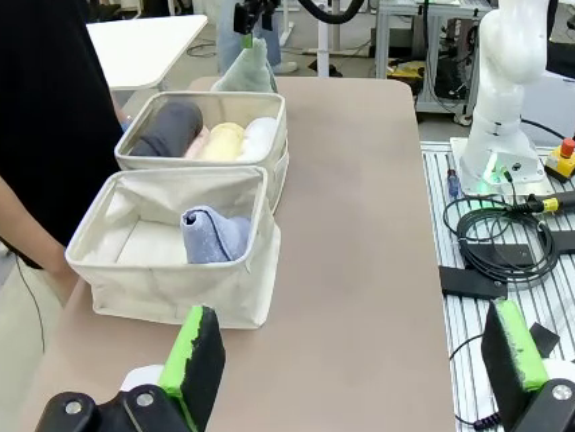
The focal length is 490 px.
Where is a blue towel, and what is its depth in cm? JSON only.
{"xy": [215, 238], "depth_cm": 59.5}
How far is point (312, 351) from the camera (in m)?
0.65
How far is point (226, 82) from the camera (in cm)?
110.4
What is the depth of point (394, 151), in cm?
101.9
